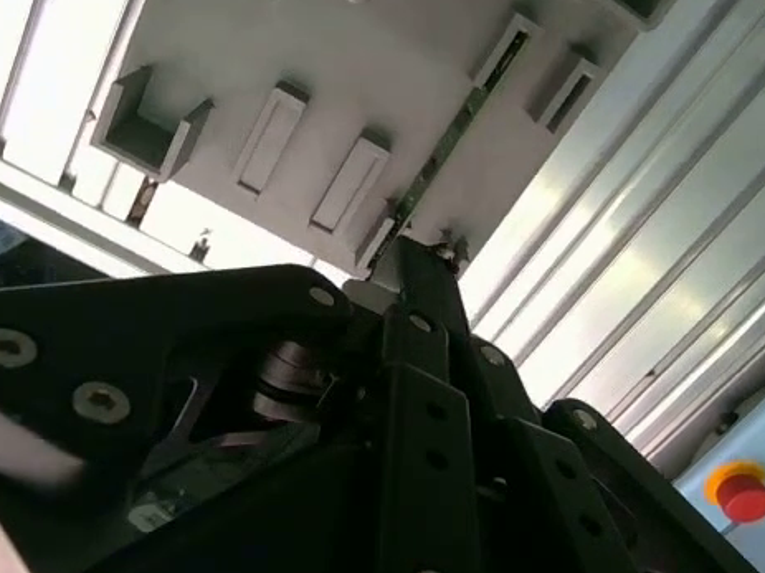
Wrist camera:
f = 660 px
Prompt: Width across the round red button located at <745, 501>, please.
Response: 0.031m

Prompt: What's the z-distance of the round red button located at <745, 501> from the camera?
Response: 0.380m

